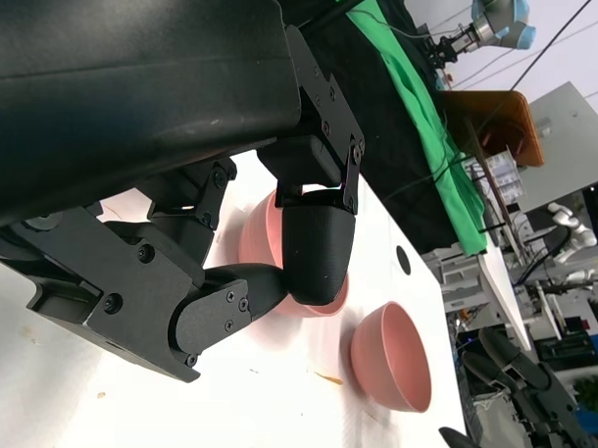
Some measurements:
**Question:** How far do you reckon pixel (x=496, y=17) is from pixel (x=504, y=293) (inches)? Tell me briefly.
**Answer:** Somewhere around 37.2 inches.

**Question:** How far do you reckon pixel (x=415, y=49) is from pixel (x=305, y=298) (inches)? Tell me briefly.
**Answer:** Somewhere around 46.9 inches.

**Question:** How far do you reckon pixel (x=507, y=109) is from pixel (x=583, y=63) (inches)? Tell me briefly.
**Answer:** Somewhere around 41.7 inches.

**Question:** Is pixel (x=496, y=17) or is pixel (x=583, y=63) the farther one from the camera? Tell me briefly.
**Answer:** That would be pixel (x=583, y=63).

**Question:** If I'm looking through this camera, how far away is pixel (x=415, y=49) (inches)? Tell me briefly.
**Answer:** Somewhere near 45.1 inches.

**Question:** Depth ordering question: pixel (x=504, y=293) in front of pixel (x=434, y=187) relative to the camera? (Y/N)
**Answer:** N

